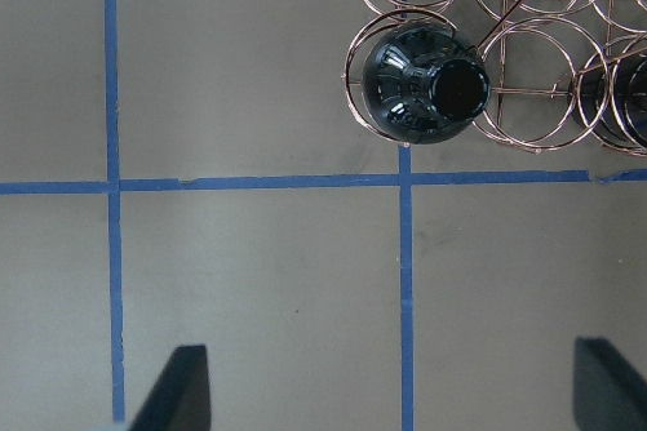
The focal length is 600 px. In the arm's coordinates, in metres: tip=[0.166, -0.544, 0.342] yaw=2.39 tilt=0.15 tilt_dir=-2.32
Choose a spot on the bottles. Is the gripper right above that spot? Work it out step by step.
Bottles: at (424, 83)
Going straight down, the gripper lands at: (359, 220)
Offset right in the picture ≈ 0.024 m
Offset up in the picture ≈ 0.083 m
Picture right, in the arm's axes = (cos(yaw), sin(yaw)) = (cos(2.39), sin(2.39)) = (-0.731, 0.683)
Picture up, in the arm's axes = (-sin(yaw), cos(yaw)) = (-0.683, -0.731)
Move = offset right × picture right + offset up × picture up = 0.024 × (-0.731, 0.683) + 0.083 × (-0.683, -0.731) = (-0.074, -0.044) m
Target = tip + move = (0.166, -0.544) + (-0.074, -0.044) = (0.092, -0.588) m
Length of the move = √((-0.074)² + (-0.044)²) = 0.086 m
Lined up (within 0.02 m)? 0.086 ≥ 0.02, so no
